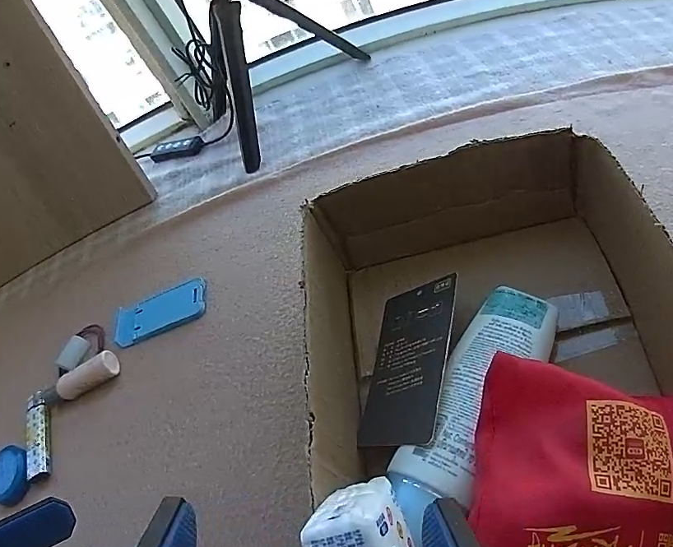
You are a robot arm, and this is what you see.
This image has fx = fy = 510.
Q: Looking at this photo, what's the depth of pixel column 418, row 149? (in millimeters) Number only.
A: 388
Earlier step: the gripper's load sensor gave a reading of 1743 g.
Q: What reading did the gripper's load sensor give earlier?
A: The load sensor gave a reading of 1743 g.
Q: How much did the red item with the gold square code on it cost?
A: I can't tell its price from the photo.
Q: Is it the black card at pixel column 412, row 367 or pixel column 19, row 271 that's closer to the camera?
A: black card at pixel column 412, row 367
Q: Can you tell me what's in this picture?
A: An open cardboard box holding several items, including a red fabric item and a tube, sits on a pinkish-beige surface near a window, with a few small objects scattered to its left.
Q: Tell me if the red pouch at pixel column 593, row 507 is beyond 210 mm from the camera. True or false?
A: false
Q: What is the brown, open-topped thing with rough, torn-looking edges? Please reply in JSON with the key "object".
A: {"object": "cardboard box"}
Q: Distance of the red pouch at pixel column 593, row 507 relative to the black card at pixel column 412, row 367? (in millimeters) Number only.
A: 116
